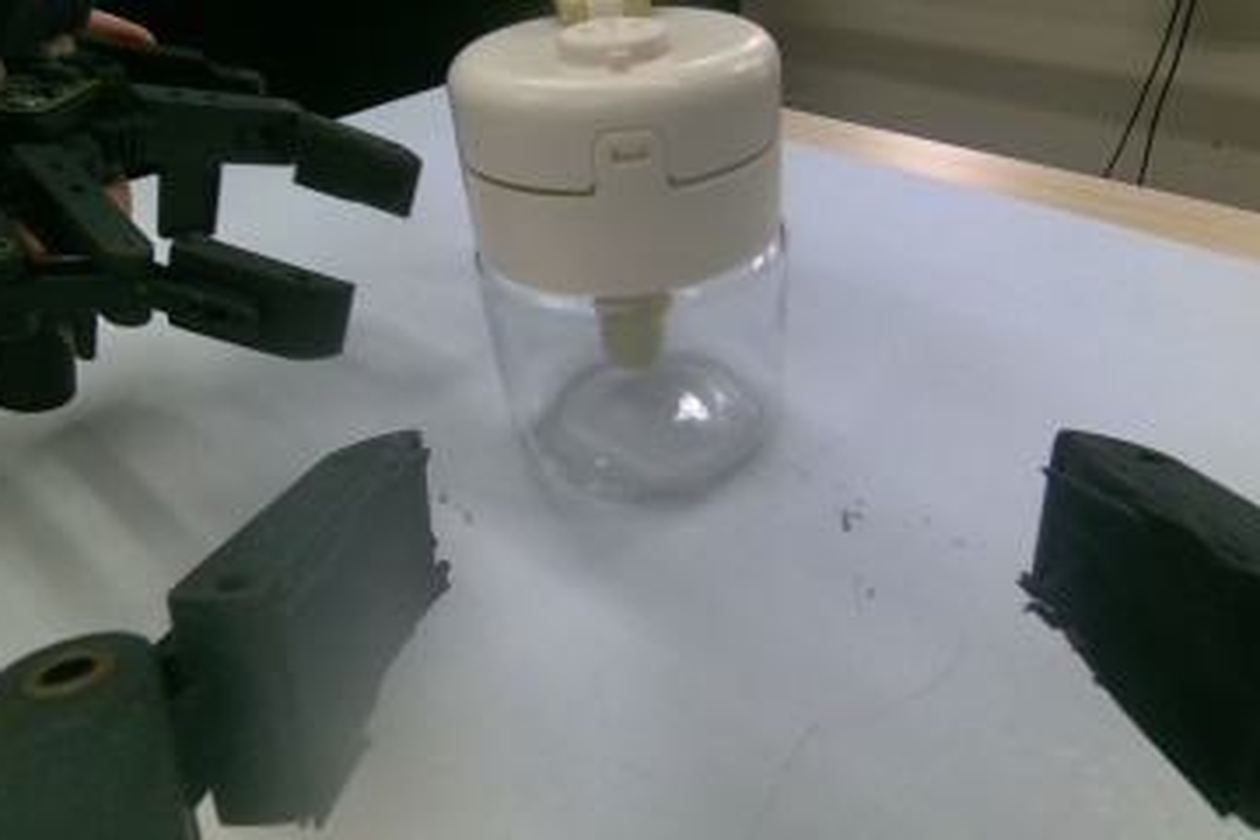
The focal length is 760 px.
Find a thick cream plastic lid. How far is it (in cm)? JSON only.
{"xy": [617, 110], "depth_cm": 15.1}
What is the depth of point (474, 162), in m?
0.169
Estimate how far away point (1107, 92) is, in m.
1.223
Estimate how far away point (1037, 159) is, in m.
1.347
